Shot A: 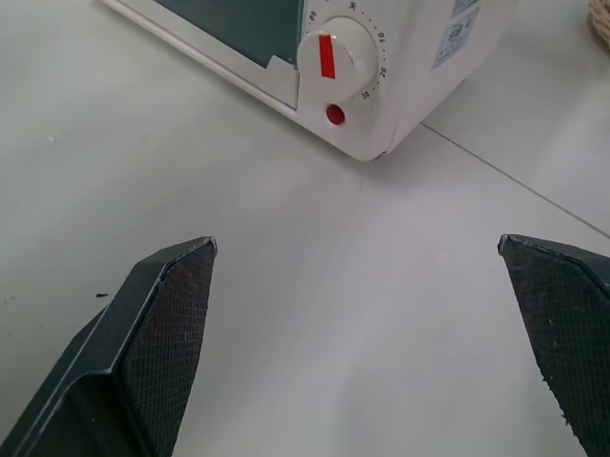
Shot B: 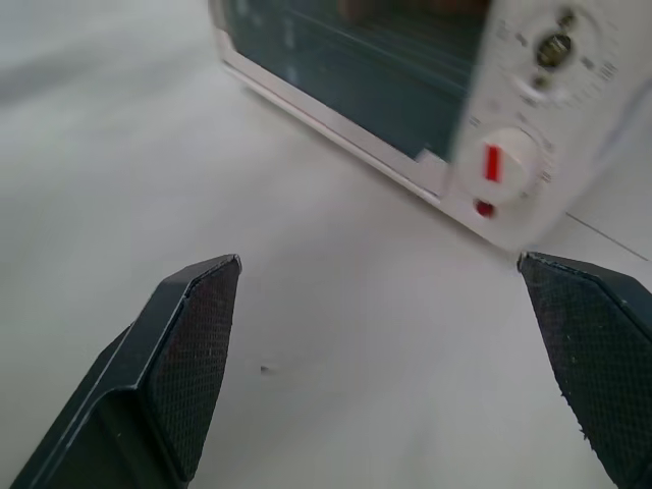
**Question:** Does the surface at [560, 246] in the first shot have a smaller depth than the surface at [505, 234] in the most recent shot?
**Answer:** yep

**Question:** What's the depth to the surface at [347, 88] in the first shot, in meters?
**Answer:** 0.203 meters

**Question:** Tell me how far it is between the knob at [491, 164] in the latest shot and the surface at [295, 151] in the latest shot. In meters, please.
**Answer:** 0.181 meters

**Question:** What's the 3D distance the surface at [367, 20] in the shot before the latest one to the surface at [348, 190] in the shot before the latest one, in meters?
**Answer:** 0.105 meters

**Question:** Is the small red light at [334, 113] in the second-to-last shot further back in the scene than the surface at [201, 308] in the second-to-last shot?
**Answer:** yep

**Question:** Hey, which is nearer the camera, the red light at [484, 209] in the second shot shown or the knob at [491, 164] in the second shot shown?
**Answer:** the knob

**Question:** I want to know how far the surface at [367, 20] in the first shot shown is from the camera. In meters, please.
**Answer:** 0.181 meters

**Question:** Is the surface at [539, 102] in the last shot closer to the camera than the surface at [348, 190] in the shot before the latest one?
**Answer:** yep

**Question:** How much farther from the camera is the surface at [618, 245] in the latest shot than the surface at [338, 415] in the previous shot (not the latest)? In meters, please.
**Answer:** 0.094 meters

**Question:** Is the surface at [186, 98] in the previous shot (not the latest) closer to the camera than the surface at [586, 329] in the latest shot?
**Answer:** nope

